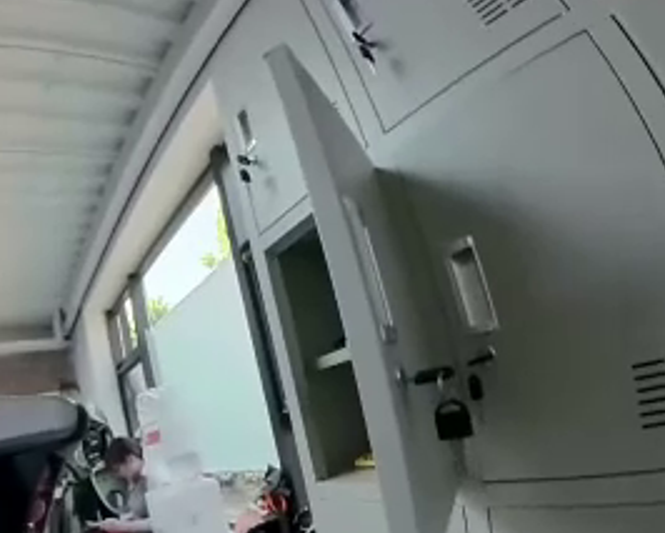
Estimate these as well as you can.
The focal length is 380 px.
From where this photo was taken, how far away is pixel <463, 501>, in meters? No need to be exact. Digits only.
0.39
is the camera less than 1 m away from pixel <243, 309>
nope
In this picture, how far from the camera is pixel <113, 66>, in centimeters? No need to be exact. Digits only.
174
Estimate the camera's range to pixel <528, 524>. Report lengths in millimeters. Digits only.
335
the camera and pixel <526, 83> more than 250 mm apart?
yep
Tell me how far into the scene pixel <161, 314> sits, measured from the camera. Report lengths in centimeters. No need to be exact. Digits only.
287
